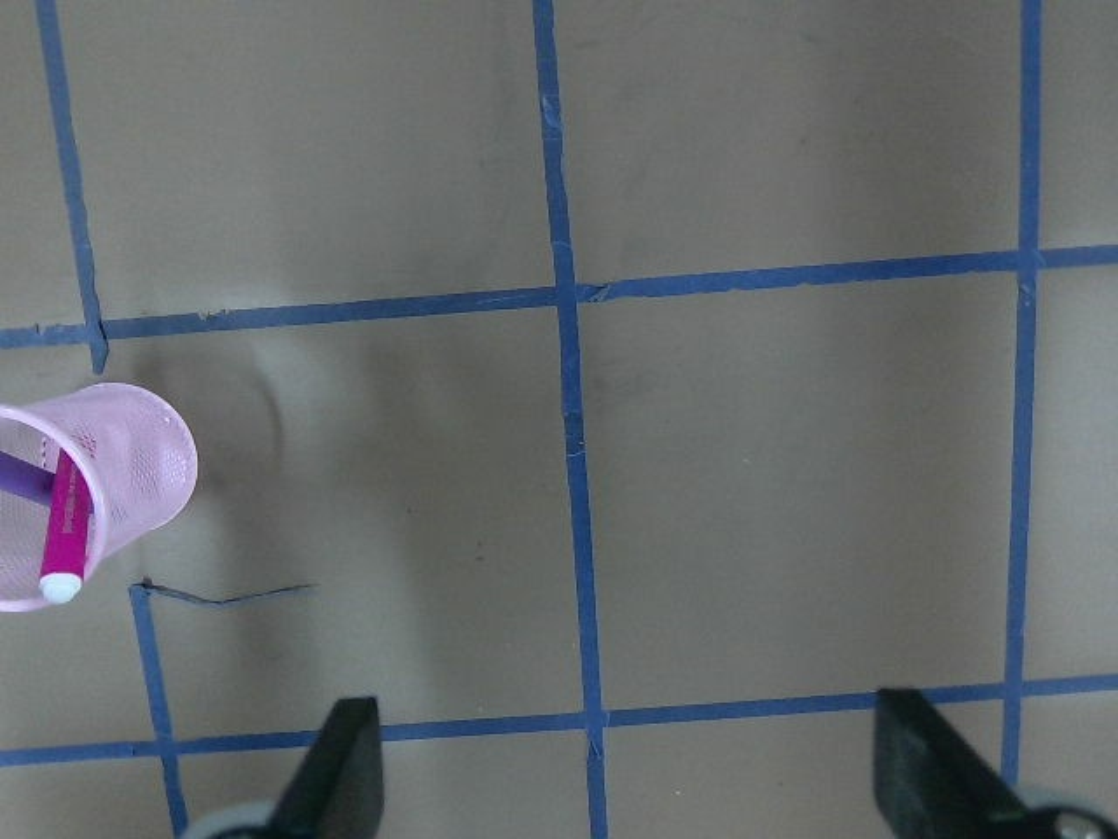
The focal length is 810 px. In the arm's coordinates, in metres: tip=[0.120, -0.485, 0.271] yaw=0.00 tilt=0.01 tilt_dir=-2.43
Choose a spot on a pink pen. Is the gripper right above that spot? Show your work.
Pink pen: at (67, 528)
Where the gripper would land: (588, 467)
Error right in the image ≈ -0.228 m
Error up in the image ≈ -0.006 m
Image right, in the arm's axes = (cos(yaw), sin(yaw)) = (cos(0.00), sin(0.00)) = (1.000, 0.000)
Image up, in the arm's axes = (-sin(yaw), cos(yaw)) = (0.000, 1.000)
Move = error right × image right + error up × image up = -0.228 × (1.000, 0.000) + (-0.006) × (0.000, 1.000) = (-0.228, -0.006) m
Goal = tip + move = (0.120, -0.485) + (-0.228, -0.006) = (-0.108, -0.491) m
Distance to move = √((-0.228)² + (-0.006)²) = 0.228 m
Lined up (within 0.02 m)? 0.228 ≥ 0.02, so no
